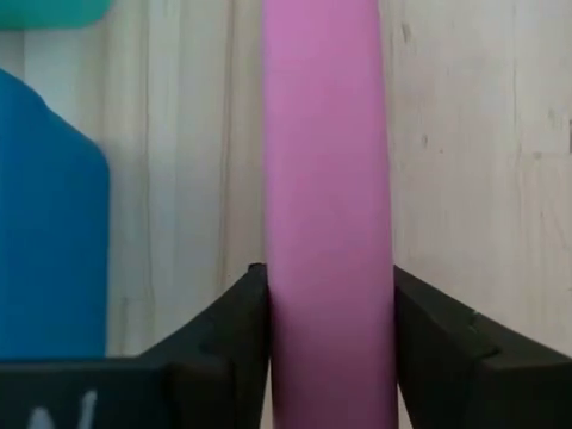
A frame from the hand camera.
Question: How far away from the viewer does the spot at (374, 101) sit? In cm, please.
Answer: 9.8 cm

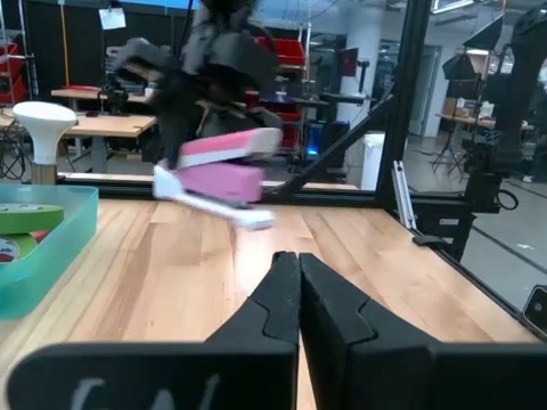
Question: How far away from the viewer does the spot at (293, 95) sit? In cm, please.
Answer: 379.7 cm

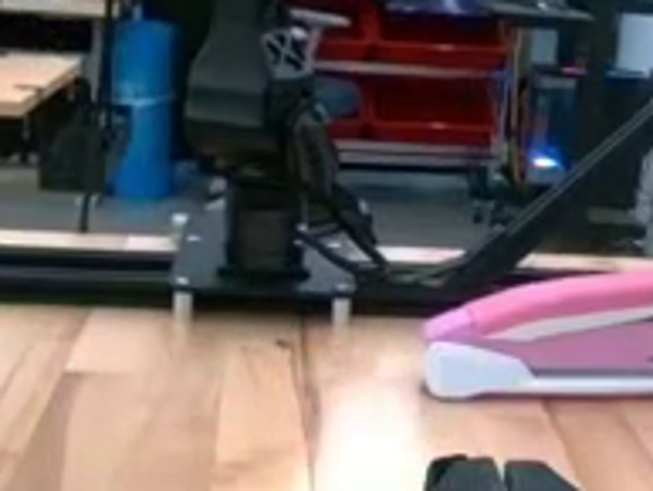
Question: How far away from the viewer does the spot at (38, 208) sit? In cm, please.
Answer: 305.3 cm

